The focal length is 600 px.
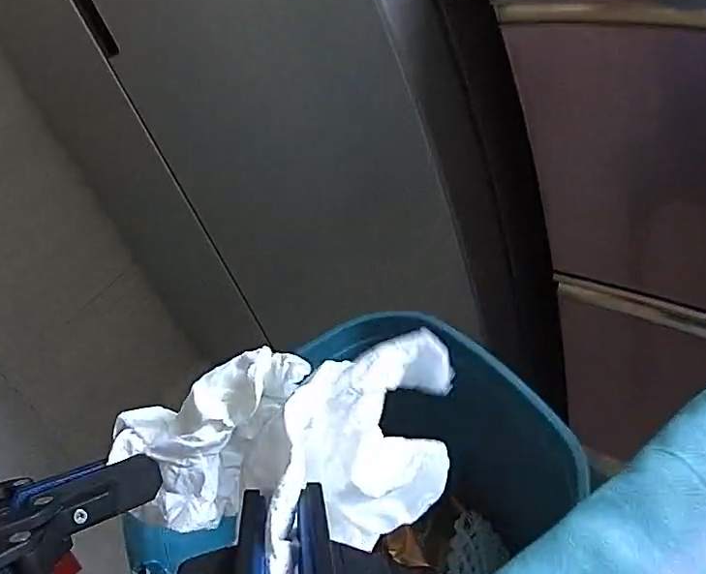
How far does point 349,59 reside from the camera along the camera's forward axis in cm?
52.2

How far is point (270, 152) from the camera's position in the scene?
2.299ft

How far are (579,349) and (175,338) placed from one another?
1041 millimetres

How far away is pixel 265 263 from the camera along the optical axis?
0.906 metres

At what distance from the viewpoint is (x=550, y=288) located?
0.728 m

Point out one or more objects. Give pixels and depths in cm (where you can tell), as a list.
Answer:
- teal bin (504,428): 28.0 cm
- crumpled white tissue (368,447)

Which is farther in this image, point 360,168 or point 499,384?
point 360,168

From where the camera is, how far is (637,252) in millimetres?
565

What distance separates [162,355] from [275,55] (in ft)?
3.357

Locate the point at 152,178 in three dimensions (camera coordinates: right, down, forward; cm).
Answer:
(-33.3, -19.0, 95.9)

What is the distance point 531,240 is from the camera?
0.678 meters

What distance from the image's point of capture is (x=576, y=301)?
2.167 feet

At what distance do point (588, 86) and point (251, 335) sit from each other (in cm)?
83.5

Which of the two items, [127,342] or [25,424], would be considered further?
[127,342]

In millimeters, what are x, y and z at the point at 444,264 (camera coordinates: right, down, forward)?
(98, -25, 640)

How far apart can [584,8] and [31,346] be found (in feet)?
4.027

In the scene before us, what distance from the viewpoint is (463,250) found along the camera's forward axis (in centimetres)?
60.8

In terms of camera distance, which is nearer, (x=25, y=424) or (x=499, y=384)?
(x=499, y=384)
